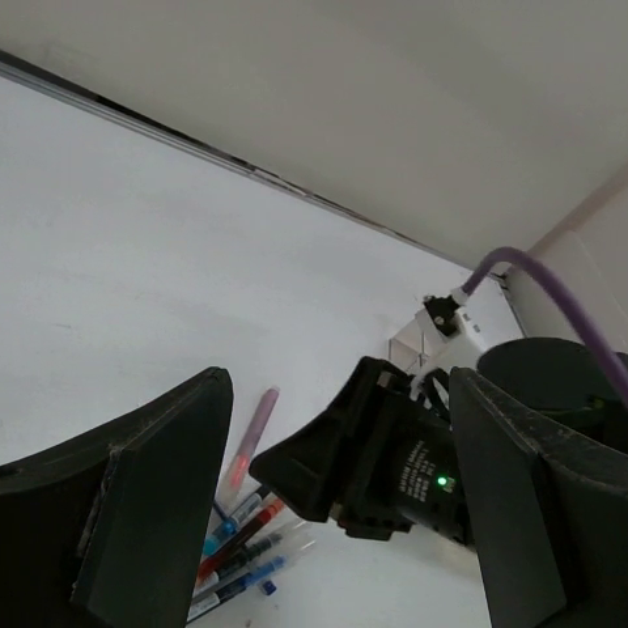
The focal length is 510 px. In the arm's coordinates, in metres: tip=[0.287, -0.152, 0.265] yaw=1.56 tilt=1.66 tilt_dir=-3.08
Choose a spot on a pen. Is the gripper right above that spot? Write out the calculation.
Pen: at (230, 484)
Spot straight below the gripper: (88, 603)
Gap right in the image ≈ 0.071 m
Gap up in the image ≈ 0.096 m
Image right, in the arm's axes = (cos(yaw), sin(yaw)) = (cos(1.56), sin(1.56)) = (0.011, 1.000)
Image up, in the arm's axes = (-sin(yaw), cos(yaw)) = (-1.000, 0.011)
Move = gap right × image right + gap up × image up = 0.071 × (0.011, 1.000) + 0.096 × (-1.000, 0.011) = (-0.095, 0.072) m
Goal = tip + move = (0.287, -0.152) + (-0.095, 0.072) = (0.192, -0.080) m
Distance to move = √((-0.095)² + 0.072²) = 0.119 m
Lined up (within 0.02 m)? 0.119 ≥ 0.02, so no
